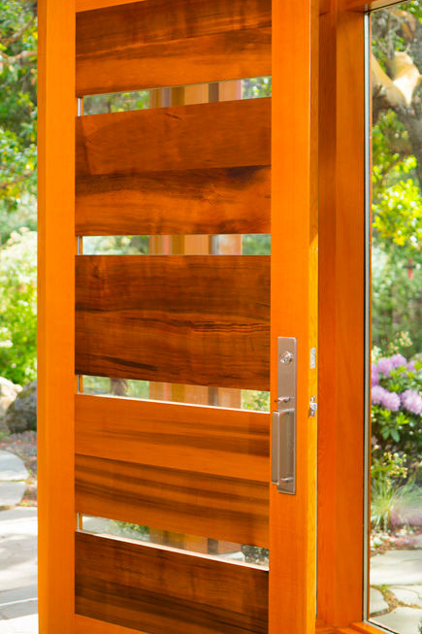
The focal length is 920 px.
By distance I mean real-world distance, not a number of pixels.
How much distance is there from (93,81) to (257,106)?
618 millimetres

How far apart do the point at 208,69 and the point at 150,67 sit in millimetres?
209

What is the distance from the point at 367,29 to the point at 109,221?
132 cm

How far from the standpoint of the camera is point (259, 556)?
9.66 ft

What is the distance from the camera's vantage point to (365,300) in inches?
140

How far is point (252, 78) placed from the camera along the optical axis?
2.79 m

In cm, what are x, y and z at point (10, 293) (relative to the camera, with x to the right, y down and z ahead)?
(-193, -22, 884)

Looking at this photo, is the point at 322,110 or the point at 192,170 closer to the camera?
the point at 192,170

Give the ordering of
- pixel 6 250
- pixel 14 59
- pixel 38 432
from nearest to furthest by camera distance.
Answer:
pixel 38 432, pixel 14 59, pixel 6 250

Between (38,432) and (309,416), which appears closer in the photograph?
(309,416)

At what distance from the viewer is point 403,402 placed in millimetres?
3511

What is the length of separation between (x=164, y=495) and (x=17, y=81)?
8.07 metres

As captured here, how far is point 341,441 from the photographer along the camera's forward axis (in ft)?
11.6

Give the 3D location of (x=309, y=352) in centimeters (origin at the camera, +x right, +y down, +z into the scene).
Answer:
(28, 10, 267)

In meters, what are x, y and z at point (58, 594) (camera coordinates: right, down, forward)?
(-0.52, 0.95, 3.15)

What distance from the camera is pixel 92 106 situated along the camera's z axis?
3.10 m

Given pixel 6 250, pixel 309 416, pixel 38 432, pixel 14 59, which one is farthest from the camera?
pixel 6 250

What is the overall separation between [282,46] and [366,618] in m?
2.19

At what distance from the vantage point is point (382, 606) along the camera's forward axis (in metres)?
3.54

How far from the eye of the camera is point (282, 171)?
2686 millimetres

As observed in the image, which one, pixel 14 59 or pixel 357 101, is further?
pixel 14 59

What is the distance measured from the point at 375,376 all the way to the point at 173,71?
1420 mm

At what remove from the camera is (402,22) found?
3.42 m
